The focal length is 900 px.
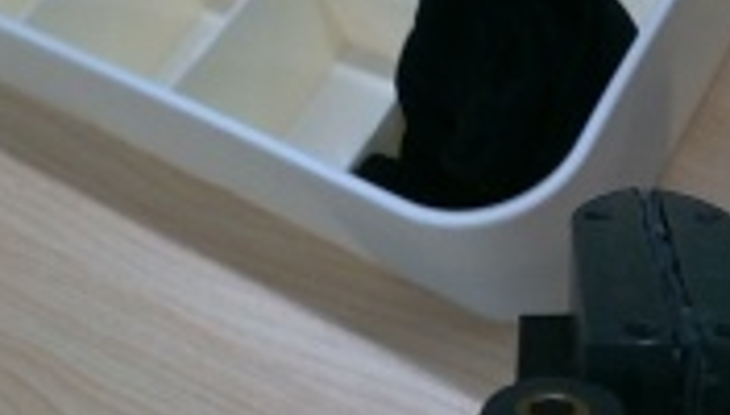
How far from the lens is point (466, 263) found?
0.191m

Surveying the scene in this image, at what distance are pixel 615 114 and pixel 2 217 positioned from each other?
0.696 ft

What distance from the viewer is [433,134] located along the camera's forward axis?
200 mm

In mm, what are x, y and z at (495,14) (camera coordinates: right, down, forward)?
(29, -43, 199)

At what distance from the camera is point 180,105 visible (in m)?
0.202

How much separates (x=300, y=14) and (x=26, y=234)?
110 millimetres

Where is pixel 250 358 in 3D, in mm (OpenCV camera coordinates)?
(-29, 41, 259)

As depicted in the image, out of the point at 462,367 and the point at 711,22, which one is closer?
the point at 711,22

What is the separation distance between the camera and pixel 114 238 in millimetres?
293

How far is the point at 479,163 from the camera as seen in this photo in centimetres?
19.0

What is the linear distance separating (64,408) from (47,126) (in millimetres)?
100

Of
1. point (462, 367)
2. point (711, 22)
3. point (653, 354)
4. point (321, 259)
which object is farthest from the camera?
point (321, 259)

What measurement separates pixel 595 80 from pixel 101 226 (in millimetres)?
169

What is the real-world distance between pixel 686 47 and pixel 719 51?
1.83 inches

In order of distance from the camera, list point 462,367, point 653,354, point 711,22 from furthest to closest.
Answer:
point 462,367, point 711,22, point 653,354

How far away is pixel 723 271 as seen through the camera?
0.088m

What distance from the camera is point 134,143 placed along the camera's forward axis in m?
0.297

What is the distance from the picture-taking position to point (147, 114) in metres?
0.232

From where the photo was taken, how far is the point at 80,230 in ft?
0.981

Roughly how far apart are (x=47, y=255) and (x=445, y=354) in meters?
0.131

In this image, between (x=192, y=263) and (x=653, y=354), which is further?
(x=192, y=263)

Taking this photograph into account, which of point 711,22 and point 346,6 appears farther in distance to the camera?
point 346,6

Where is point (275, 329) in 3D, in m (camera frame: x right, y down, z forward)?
(-0.023, 0.034, 0.261)
